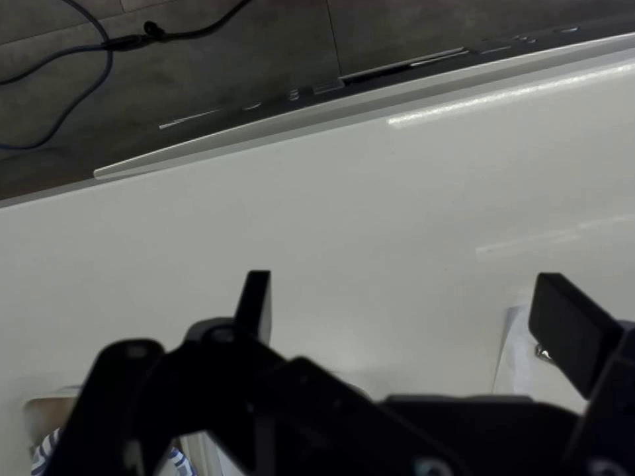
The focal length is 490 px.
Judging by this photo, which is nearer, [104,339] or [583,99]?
[583,99]

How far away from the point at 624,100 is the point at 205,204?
328 millimetres

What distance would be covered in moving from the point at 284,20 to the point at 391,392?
918 mm

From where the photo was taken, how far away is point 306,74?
1144 mm

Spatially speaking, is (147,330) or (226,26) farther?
(226,26)

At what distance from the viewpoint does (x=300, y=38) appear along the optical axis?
1.118m

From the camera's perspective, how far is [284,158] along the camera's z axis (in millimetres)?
373

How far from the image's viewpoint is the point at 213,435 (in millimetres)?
115

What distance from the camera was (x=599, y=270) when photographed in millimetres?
424

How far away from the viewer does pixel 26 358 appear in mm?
428

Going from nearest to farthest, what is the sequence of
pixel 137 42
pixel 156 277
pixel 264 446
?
pixel 264 446, pixel 156 277, pixel 137 42

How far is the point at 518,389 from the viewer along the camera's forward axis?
1.527 ft

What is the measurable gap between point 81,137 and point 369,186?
1.016 m

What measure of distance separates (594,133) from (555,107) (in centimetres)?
3.9

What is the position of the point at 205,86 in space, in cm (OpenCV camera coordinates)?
(-26.5, -35.8, 114.1)

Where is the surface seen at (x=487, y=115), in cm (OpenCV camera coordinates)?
(12.8, -9.2, 36.8)

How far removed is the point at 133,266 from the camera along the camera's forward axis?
0.400 metres

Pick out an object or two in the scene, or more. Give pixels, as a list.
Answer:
- spoon [543, 354]
